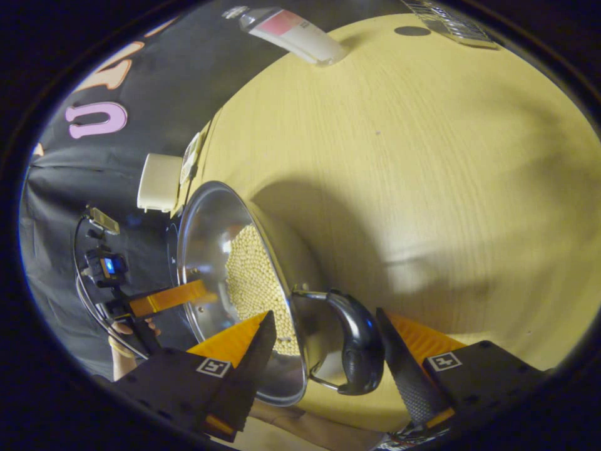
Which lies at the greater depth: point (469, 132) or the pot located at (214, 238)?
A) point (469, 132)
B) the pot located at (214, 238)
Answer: B)
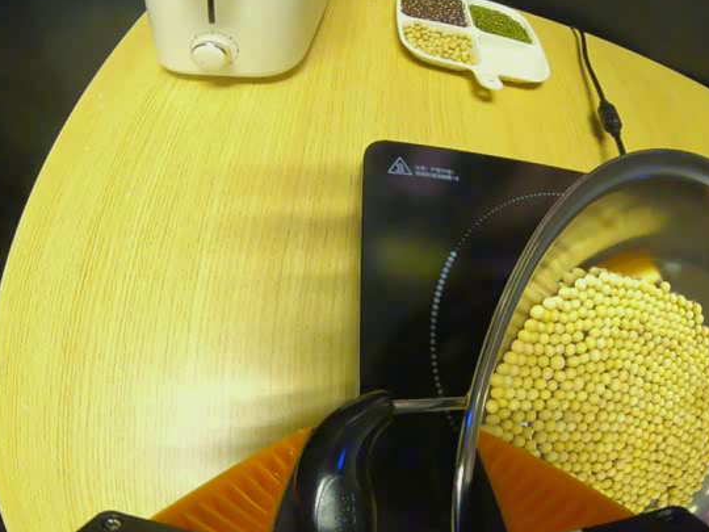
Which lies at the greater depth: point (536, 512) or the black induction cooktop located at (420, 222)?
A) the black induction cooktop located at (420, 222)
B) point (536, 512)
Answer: A)
